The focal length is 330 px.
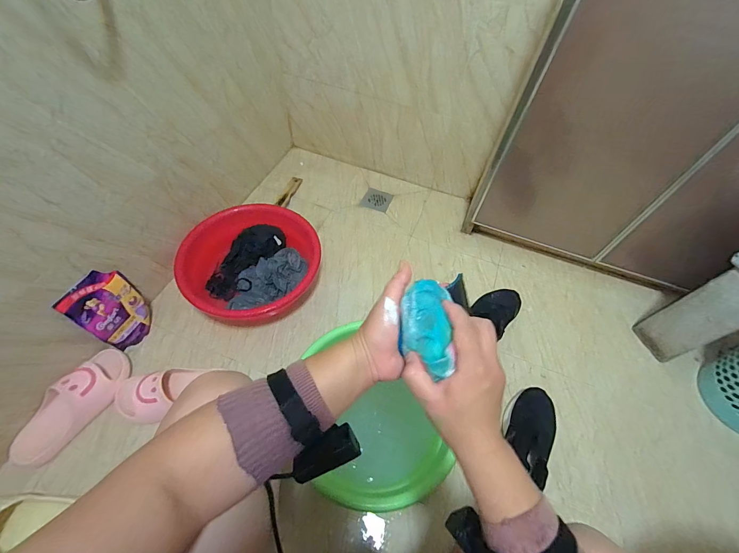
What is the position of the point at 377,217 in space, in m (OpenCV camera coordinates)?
(0.027, -0.207, 1.154)

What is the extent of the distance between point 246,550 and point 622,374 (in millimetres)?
938

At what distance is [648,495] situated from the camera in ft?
2.354

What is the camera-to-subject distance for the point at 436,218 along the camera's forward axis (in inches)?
45.40

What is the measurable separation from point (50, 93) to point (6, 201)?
0.198 meters

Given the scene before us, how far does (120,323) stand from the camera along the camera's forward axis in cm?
79.6

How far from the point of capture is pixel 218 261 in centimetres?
95.5

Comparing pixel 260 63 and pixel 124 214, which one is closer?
pixel 124 214

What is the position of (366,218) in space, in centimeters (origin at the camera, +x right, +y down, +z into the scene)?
(-1.2, -20.0, 114.5)

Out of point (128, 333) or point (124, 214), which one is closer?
point (124, 214)

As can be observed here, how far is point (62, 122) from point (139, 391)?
554 mm

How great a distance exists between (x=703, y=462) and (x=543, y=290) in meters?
0.516

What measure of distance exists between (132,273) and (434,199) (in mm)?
956

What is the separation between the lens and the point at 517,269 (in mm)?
1040

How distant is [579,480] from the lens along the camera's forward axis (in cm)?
73.4

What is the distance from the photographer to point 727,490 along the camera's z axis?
2.365 feet

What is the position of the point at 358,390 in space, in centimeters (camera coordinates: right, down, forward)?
(-1.2, 12.1, 35.1)

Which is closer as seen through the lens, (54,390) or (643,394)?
(54,390)

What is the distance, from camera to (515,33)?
0.794 meters

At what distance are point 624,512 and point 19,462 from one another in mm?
1266

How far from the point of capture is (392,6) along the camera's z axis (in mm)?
841
